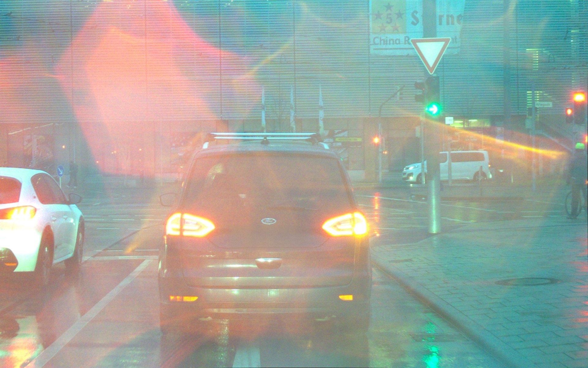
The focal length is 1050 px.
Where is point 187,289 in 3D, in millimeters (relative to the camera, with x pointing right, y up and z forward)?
(-817, -847, 8196)

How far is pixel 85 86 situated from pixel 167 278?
69527mm

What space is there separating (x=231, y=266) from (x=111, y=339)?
3.57 feet

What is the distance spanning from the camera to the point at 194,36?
249 feet

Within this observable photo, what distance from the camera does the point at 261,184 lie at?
823 centimetres

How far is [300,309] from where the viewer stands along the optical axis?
818 centimetres

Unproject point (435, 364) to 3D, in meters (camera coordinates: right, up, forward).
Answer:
(1.10, -1.41, 8.11)

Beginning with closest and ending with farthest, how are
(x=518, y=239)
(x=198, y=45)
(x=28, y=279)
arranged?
(x=28, y=279) < (x=518, y=239) < (x=198, y=45)

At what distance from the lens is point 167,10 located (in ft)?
249

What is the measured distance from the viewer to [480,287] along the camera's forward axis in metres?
12.6

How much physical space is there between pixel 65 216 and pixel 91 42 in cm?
6439

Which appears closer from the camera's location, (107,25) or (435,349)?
(435,349)

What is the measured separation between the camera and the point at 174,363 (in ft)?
27.0

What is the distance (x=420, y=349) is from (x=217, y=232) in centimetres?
183

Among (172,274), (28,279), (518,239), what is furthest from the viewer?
(518,239)

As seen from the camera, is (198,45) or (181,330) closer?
(181,330)

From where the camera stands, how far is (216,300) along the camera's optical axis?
27.0ft

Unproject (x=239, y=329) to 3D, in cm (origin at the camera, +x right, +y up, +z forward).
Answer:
(-41, -116, 822)

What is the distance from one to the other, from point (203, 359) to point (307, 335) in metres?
0.84

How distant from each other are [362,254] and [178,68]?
68746 mm

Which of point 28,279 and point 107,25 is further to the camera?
point 107,25

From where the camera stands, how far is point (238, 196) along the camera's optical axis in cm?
829

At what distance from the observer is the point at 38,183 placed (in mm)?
12844
